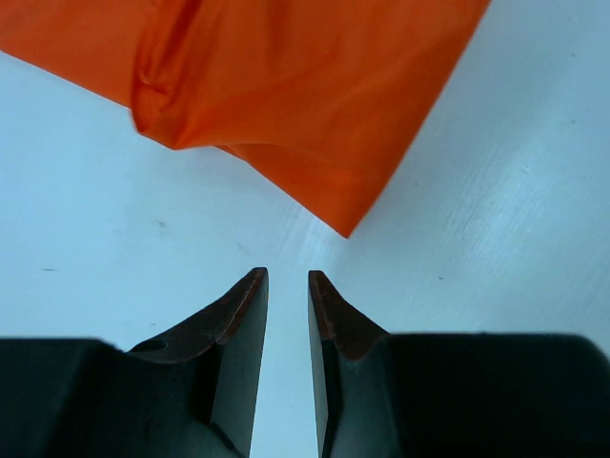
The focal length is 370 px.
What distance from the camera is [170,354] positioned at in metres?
0.068

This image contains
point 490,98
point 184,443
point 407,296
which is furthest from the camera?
point 407,296

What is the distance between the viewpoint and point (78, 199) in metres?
0.327

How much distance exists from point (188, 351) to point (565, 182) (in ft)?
0.863

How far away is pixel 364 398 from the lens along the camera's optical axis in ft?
0.164

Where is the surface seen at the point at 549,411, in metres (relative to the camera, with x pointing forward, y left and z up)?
(0.030, -0.020, -0.014)

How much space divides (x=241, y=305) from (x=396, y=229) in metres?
0.189

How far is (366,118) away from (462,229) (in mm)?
104

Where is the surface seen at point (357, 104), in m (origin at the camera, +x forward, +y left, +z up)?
(0.228, -0.035, 0.080)

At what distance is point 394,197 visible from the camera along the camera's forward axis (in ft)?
0.874

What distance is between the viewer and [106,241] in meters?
0.330

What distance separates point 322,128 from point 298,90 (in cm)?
3.0

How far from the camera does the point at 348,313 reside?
97 millimetres

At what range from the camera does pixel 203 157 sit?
0.292 m

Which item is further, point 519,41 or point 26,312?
point 26,312

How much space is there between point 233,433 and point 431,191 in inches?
8.51

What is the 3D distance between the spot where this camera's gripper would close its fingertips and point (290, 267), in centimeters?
14.7

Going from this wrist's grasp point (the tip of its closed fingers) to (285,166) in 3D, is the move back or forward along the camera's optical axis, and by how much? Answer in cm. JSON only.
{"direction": "forward", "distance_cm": 10.8}

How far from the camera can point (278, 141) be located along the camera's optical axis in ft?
0.745

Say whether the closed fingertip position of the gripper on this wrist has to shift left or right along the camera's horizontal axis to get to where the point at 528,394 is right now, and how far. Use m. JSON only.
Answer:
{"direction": "right", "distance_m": 0.025}

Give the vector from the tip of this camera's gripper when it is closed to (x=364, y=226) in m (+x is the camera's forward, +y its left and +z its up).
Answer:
(0.126, -0.052, 0.023)

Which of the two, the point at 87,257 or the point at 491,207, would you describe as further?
the point at 87,257

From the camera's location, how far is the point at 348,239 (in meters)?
0.280

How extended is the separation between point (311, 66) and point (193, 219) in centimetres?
15.2

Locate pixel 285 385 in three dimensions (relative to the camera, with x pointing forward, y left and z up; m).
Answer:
(0.322, 0.013, -0.130)

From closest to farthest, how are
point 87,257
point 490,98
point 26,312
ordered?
1. point 490,98
2. point 87,257
3. point 26,312

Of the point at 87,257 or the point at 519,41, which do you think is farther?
the point at 87,257
